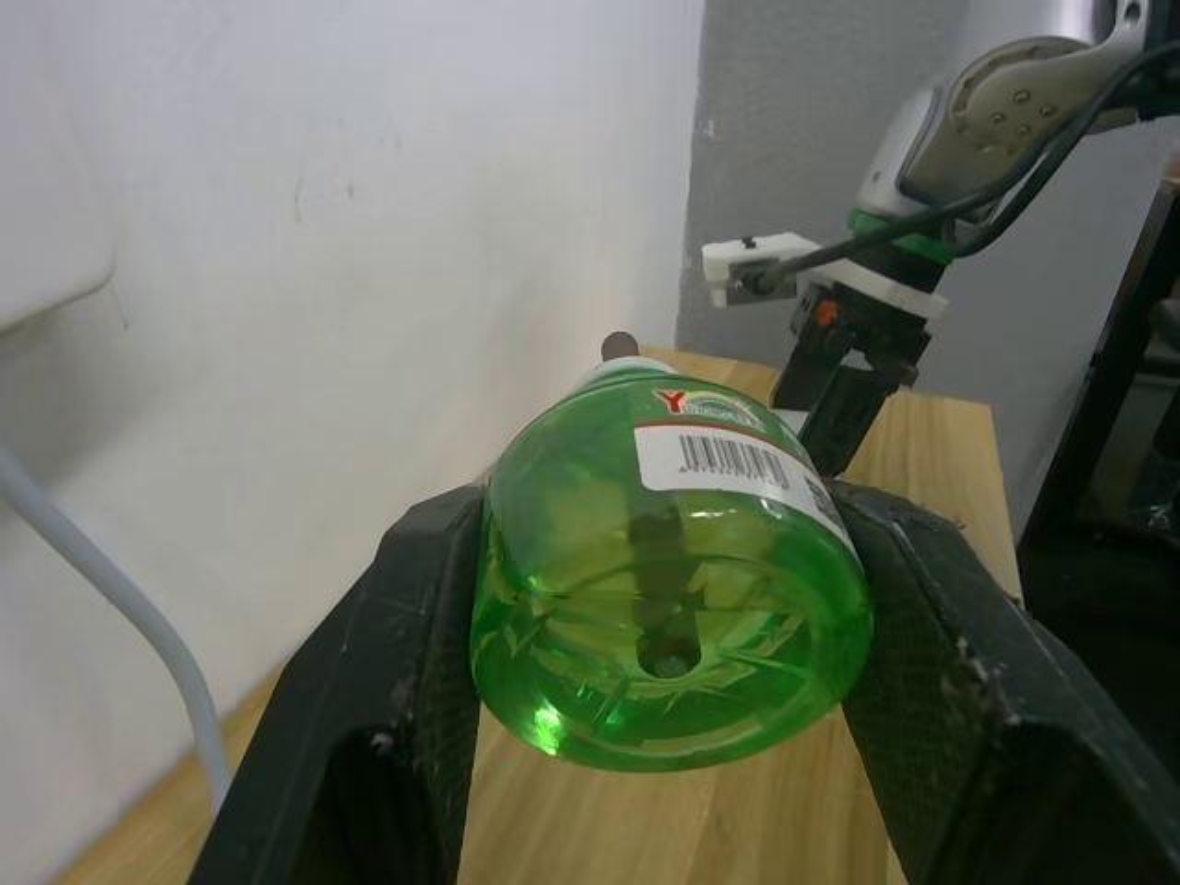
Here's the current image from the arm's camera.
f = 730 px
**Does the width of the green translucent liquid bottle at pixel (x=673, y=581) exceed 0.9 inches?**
Yes

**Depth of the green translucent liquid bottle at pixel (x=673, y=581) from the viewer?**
71 millimeters

